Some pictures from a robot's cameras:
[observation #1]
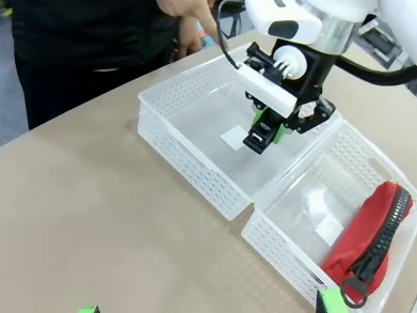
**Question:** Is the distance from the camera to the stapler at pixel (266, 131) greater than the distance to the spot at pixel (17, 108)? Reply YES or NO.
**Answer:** NO.

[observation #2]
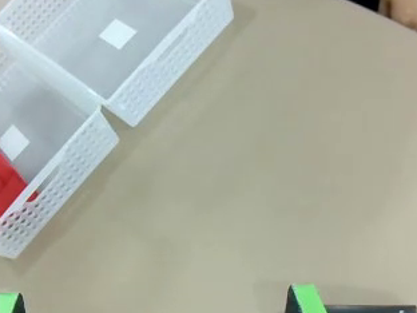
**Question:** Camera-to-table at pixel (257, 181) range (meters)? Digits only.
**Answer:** 0.495

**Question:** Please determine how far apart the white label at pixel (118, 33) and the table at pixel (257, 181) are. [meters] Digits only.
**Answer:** 0.302

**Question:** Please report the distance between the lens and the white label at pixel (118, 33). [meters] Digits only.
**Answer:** 0.649

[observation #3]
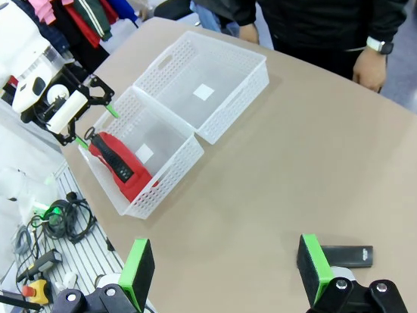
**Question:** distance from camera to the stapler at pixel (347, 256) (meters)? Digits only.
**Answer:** 0.340

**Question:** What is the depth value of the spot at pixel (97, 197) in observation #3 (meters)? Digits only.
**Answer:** 0.661

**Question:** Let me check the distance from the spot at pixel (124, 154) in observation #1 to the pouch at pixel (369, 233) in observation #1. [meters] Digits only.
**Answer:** 0.358

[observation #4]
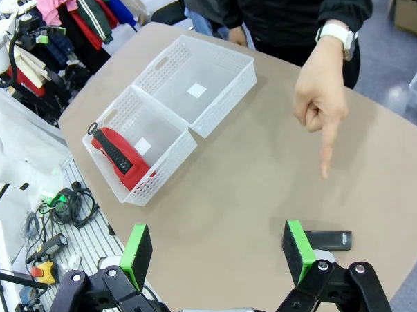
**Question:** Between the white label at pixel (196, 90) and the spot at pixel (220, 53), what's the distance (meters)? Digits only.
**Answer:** 0.118

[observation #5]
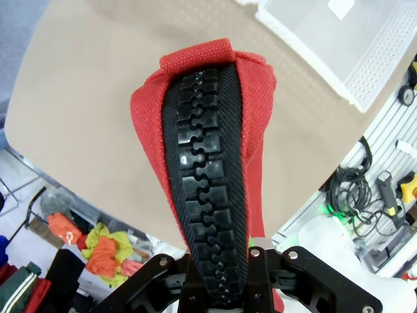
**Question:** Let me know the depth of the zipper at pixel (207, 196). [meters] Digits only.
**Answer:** 0.073

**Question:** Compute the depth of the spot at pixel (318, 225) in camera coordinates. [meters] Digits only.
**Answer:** 0.602

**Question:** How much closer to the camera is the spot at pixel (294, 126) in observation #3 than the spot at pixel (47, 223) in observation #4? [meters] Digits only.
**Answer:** 0.348

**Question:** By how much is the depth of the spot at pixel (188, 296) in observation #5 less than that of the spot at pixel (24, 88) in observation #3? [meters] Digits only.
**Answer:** 0.297

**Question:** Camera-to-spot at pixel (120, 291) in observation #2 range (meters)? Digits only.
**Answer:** 0.483

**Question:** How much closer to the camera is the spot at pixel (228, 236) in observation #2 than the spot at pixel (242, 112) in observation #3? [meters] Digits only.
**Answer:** 0.106

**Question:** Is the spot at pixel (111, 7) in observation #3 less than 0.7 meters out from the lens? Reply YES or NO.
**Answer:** NO.

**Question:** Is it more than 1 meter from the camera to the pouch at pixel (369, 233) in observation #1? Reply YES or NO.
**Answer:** NO.

